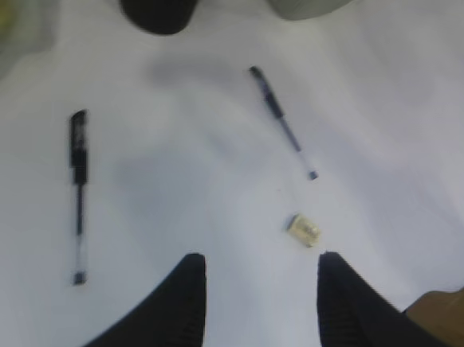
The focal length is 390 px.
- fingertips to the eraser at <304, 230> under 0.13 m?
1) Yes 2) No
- 2
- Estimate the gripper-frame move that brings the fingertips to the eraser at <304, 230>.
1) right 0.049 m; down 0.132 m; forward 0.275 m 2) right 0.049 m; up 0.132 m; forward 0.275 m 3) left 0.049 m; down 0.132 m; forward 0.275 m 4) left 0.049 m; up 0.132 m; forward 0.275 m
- 1
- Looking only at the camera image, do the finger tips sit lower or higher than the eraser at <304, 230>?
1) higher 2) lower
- 2
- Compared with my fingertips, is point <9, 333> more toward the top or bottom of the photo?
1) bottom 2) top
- 1
